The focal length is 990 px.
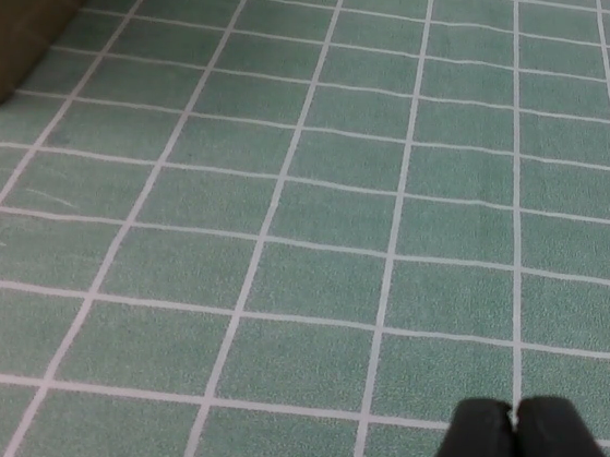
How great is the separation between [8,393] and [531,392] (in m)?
0.160

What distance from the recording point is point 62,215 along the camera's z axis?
386 mm

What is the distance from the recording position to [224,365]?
12.87 inches

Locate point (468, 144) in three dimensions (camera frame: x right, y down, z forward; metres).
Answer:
(0.071, -0.037, 0.431)

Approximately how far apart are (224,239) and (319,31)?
0.564 ft

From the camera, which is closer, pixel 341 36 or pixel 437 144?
pixel 437 144

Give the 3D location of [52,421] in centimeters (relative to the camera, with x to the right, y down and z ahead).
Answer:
(-7.2, 5.6, 30.9)

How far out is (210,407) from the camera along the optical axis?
0.313 m

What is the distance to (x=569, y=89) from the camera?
47.1 cm

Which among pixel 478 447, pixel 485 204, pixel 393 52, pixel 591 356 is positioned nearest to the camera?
pixel 478 447

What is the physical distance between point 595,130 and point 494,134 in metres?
0.049

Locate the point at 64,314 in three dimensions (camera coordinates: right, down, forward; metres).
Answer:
(-0.077, 0.028, 0.344)

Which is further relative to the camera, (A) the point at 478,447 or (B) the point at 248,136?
(B) the point at 248,136

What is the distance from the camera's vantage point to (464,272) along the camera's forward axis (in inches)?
14.34

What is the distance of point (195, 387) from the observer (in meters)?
0.320

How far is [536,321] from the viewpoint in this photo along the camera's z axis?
34.3 cm

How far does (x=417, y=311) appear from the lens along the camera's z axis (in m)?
0.347

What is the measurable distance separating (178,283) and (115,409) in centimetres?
5.8

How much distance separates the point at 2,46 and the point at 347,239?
157 millimetres

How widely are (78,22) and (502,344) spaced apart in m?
0.278

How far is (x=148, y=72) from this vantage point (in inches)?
18.47

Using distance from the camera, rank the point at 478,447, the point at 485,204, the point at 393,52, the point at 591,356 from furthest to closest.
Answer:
the point at 393,52 → the point at 485,204 → the point at 591,356 → the point at 478,447
